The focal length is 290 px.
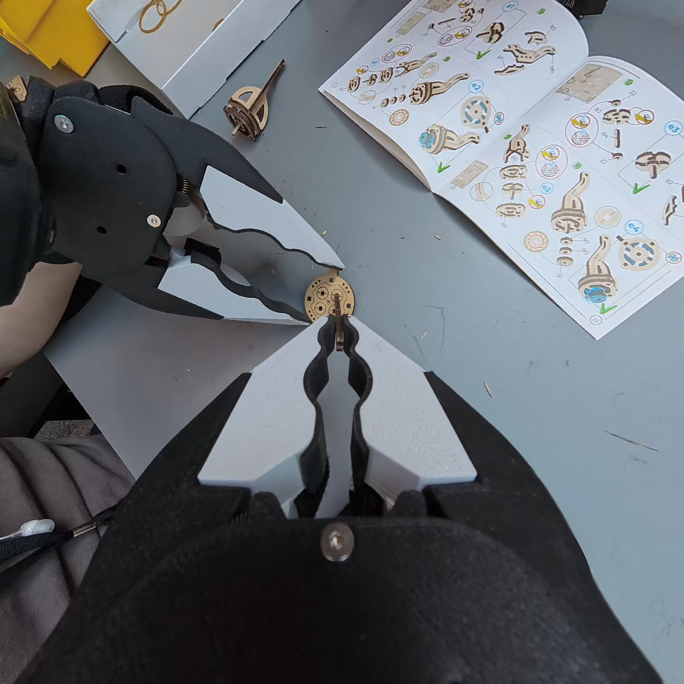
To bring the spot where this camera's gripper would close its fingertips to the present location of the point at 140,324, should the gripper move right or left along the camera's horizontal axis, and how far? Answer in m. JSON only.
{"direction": "left", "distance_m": 0.191}

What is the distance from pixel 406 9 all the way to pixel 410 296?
0.857ft

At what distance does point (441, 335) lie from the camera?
0.20 metres

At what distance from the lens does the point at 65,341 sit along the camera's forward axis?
29.4cm

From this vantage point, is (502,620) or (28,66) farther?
(28,66)

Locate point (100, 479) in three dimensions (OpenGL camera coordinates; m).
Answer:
(-0.233, -0.132, -0.276)

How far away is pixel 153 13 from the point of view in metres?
0.34

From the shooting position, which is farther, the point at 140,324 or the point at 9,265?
the point at 140,324

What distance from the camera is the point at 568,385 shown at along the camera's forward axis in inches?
7.09

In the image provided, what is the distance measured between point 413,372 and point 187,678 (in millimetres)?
81

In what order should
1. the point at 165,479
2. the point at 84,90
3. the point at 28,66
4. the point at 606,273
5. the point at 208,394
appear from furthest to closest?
the point at 28,66 > the point at 208,394 > the point at 606,273 > the point at 84,90 > the point at 165,479

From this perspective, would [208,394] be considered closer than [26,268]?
No

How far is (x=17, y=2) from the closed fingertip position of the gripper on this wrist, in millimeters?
476

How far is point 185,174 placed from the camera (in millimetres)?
140

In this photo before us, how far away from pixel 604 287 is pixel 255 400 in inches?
8.75

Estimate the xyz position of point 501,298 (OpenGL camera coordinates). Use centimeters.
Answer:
(11.0, 3.0, -19.8)

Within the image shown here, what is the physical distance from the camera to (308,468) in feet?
0.23

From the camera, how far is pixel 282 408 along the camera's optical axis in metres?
0.08

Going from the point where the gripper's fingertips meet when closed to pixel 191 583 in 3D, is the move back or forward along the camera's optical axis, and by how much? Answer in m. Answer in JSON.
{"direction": "back", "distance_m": 0.108}

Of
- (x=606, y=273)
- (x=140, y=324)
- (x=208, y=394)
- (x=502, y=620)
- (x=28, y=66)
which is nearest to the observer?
(x=502, y=620)

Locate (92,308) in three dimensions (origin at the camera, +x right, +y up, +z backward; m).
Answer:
(-0.254, 0.034, -0.292)

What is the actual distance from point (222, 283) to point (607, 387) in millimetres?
243

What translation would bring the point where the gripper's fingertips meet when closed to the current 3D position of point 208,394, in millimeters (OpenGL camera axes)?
(-112, -58, -90)

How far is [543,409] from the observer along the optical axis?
0.18 metres

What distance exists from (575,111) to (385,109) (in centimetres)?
13.1

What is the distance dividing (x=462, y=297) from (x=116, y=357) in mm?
313

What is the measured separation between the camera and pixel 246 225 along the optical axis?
6.35 inches
